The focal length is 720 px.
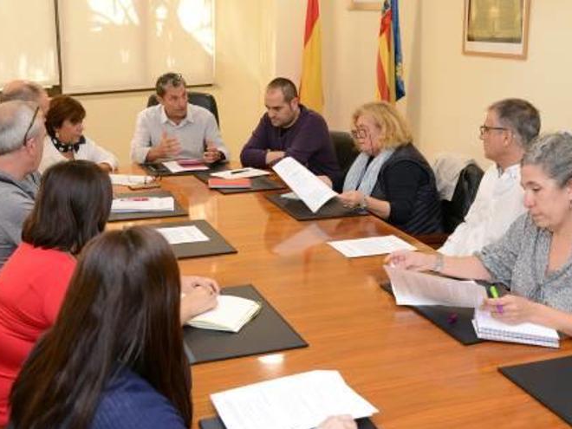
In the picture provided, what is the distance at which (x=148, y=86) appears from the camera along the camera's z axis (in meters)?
5.62

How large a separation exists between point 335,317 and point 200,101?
3.20m

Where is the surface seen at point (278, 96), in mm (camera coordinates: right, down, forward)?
(-42, -664, 4039)

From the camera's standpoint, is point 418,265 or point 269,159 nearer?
point 418,265

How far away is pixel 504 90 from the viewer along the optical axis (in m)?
3.72

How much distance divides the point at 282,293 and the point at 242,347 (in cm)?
42

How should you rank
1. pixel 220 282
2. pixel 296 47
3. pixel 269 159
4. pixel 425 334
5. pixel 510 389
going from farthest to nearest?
pixel 296 47
pixel 269 159
pixel 220 282
pixel 425 334
pixel 510 389

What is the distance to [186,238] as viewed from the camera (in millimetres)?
2694

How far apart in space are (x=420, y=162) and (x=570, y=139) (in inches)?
52.8

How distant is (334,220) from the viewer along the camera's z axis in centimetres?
302

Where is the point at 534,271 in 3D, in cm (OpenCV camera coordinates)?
(73, 17, 210)

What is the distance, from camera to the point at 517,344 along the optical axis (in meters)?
1.81

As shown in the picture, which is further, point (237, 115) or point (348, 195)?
point (237, 115)

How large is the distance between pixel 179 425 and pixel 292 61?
448cm

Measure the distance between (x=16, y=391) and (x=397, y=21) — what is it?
371 cm

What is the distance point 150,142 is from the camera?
14.6 feet

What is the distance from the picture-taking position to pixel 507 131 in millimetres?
2732

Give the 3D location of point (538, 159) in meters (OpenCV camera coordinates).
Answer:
(0.69, -0.15, 1.95)

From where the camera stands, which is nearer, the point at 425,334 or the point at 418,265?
the point at 425,334

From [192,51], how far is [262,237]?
3.36 meters

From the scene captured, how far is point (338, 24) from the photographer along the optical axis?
5378mm

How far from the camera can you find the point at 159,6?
552 centimetres

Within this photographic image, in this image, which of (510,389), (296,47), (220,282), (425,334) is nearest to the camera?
(510,389)
